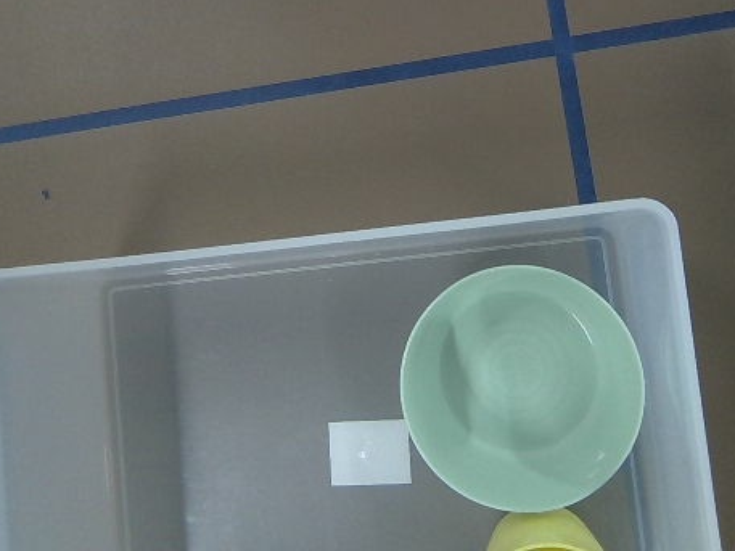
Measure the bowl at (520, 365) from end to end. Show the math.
True size ≈ 12.1 cm
Edges: (522, 265), (522, 511)
Size in the image = 511 − 265 = 246 px
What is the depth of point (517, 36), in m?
0.431
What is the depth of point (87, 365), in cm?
43.8
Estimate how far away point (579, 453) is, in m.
0.390
